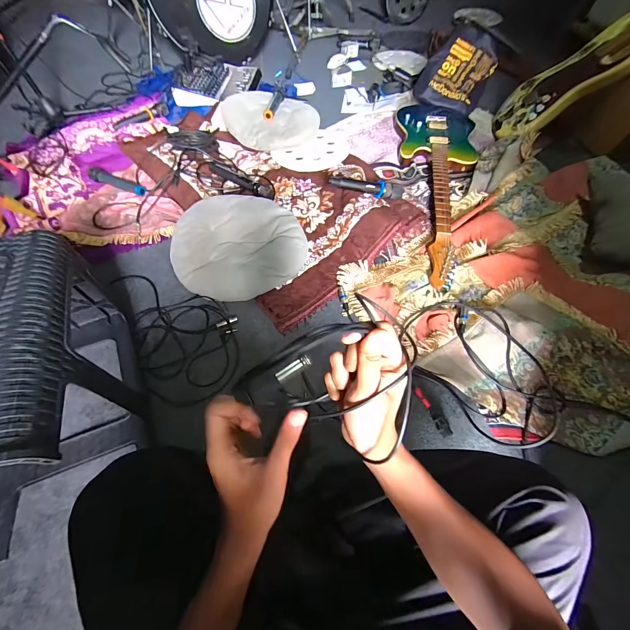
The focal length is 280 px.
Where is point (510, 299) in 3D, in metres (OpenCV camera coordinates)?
(0.517, -0.040, 0.749)

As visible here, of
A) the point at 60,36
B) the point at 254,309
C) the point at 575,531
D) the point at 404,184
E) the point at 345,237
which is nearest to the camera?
the point at 575,531

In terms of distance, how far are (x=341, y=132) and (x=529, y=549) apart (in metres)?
1.318

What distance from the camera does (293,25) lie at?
1.557 meters

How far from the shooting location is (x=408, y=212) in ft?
2.933

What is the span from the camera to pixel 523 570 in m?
0.281

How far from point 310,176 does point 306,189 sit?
0.251ft

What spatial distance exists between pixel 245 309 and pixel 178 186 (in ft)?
1.709

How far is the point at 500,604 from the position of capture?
269 millimetres

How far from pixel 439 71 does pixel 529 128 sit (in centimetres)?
44.2

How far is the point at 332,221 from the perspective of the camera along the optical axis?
883 mm

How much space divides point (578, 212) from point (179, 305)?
48.12 inches

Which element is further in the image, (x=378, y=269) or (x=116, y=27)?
(x=116, y=27)

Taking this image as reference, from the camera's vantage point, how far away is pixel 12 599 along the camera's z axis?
0.489 metres

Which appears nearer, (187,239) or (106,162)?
(187,239)

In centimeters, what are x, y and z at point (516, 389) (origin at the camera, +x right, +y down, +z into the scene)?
(45.6, 16.9, 64.3)

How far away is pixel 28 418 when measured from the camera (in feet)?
1.051

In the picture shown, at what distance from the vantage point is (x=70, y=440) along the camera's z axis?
607 millimetres

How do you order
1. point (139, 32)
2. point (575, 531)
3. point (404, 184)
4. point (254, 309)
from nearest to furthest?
point (575, 531) → point (254, 309) → point (404, 184) → point (139, 32)

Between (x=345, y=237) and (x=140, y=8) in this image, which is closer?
(x=345, y=237)

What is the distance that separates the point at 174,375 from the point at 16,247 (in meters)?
0.365

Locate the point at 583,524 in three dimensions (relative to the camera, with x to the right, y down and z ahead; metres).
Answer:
(0.318, 0.248, 0.336)

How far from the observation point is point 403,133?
1.125 meters
